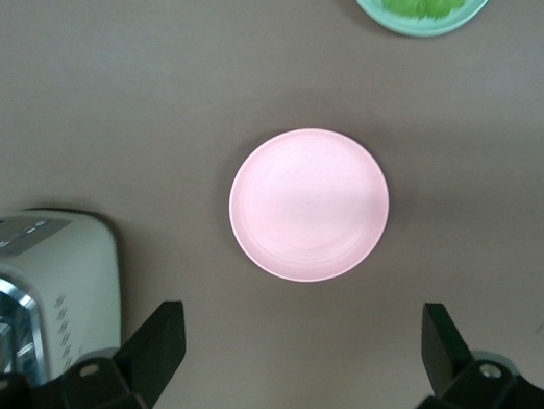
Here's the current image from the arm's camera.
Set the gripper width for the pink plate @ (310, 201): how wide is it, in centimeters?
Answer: Maybe 19.8 centimeters.
